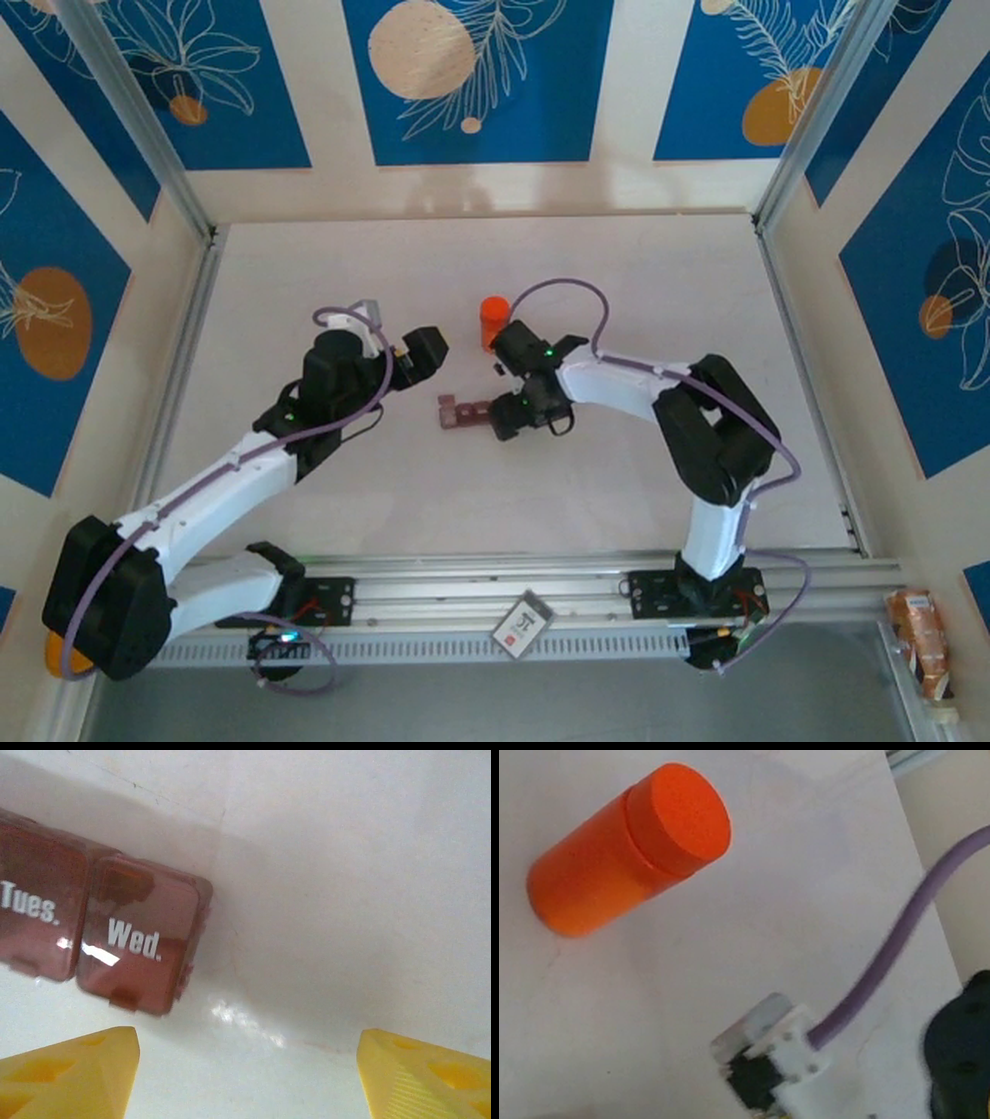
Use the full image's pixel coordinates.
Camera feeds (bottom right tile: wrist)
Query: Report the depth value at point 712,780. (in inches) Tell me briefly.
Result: Depth: 18.9 inches.
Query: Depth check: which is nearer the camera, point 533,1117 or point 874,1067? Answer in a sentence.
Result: Point 533,1117 is closest.
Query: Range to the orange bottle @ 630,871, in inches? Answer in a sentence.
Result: That's 10.5 inches.
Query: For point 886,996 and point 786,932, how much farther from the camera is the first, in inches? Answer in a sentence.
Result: Point 886,996 is 3.6 inches farther back.
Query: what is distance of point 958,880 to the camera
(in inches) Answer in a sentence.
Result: That's 32.0 inches.
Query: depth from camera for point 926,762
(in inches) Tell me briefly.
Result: About 33.3 inches from the camera.
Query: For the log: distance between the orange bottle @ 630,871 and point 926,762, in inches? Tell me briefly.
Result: Approximately 27.4 inches.
